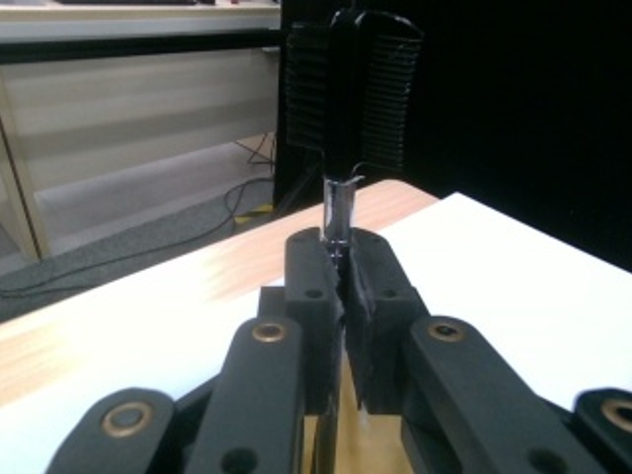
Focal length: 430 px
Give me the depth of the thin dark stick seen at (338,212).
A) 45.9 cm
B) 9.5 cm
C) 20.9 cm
B)
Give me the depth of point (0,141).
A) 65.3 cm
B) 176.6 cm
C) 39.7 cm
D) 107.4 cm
D)
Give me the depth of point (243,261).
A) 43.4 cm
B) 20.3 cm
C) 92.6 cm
A)
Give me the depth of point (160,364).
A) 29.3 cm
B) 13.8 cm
A)
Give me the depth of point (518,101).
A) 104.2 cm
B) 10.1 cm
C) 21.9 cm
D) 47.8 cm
A)
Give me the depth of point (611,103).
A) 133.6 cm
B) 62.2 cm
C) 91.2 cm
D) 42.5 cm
C)
